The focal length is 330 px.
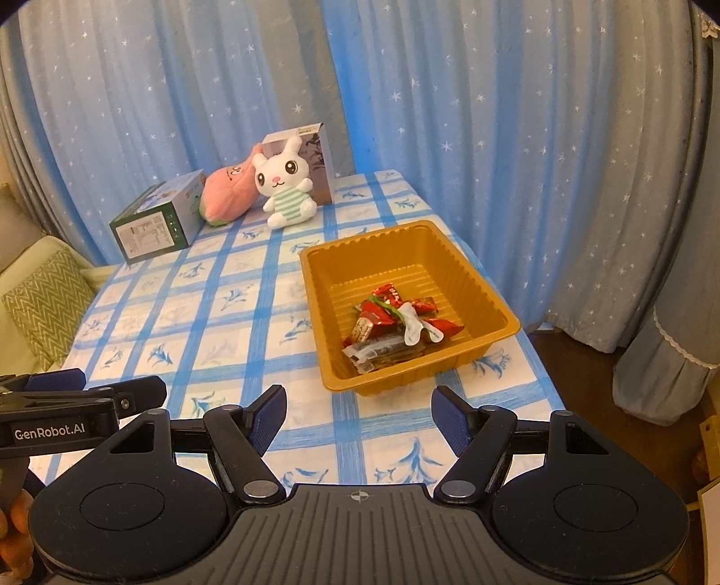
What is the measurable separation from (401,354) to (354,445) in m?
0.117

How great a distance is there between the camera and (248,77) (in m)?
0.774

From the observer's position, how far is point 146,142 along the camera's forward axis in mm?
872

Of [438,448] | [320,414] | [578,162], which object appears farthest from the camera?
[578,162]

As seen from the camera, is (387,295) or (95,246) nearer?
(387,295)

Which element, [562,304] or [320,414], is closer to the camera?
[320,414]

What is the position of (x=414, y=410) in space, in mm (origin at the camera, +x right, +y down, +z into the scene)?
(61, 106, 351)

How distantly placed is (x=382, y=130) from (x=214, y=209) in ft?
1.654

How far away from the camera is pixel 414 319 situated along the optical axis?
0.388 meters

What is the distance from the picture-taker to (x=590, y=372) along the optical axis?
1.137 m

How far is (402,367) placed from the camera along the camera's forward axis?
0.318 m

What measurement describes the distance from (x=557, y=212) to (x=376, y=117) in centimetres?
63.0

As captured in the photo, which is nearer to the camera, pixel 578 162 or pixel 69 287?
pixel 578 162

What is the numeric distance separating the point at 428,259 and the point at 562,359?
3.444ft

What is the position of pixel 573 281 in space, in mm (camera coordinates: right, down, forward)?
(824, -115, 1100)

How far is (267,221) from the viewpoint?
75.4 cm

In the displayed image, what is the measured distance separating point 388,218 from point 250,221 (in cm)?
34.1

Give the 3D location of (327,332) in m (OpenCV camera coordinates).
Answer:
(-0.034, 0.024, 0.384)

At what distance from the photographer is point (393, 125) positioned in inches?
32.78

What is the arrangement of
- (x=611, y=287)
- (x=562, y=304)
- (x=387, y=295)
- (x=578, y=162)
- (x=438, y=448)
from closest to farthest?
1. (x=438, y=448)
2. (x=387, y=295)
3. (x=578, y=162)
4. (x=611, y=287)
5. (x=562, y=304)

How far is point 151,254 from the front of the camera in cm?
72.2

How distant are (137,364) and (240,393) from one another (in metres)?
0.222

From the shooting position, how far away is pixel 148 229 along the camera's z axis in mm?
680
